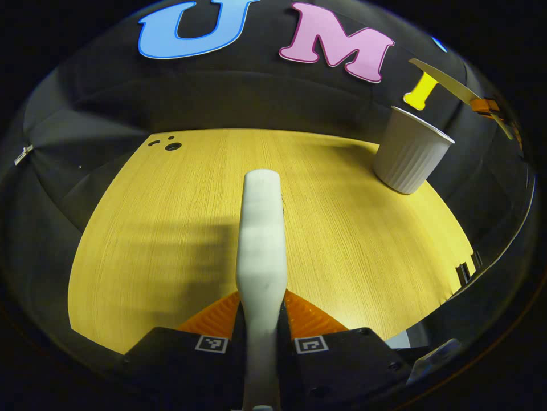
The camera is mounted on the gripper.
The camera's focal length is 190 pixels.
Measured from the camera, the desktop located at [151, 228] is 28.3 cm away.
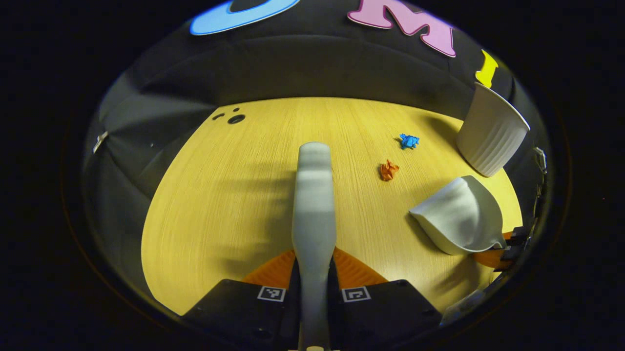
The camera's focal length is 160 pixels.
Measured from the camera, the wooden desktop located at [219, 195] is 22.4 cm away.
